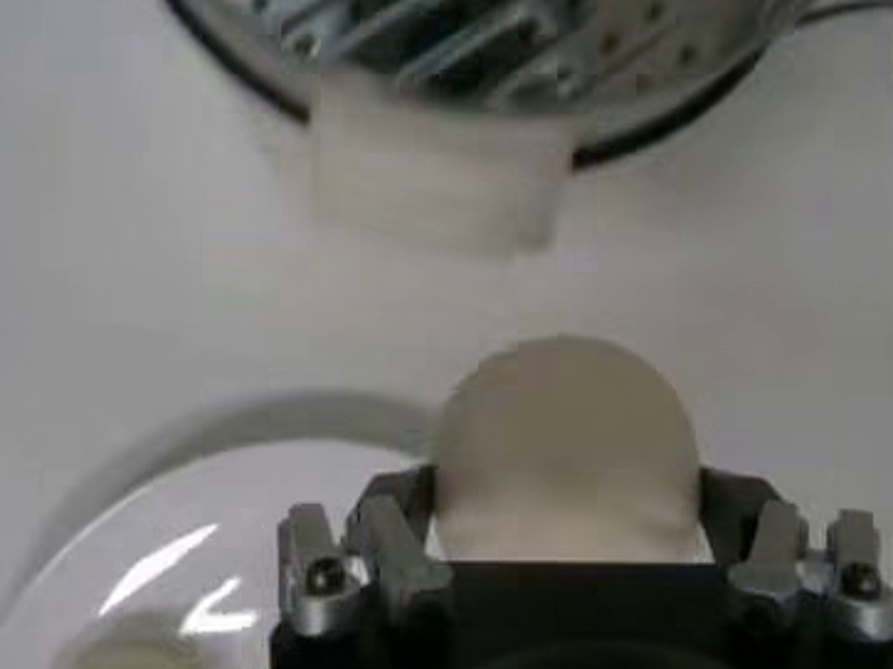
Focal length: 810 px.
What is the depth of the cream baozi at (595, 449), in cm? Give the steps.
Real span: about 7.5 cm
Endpoints: (432, 449), (696, 449)
Apparent span = 696 - 432 = 264 px
Depth = focal length * real span / apparent span = 810 * 7.5 / 264 = 23.0 cm
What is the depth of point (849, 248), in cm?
49.5
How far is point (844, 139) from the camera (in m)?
0.505
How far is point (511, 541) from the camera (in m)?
0.219
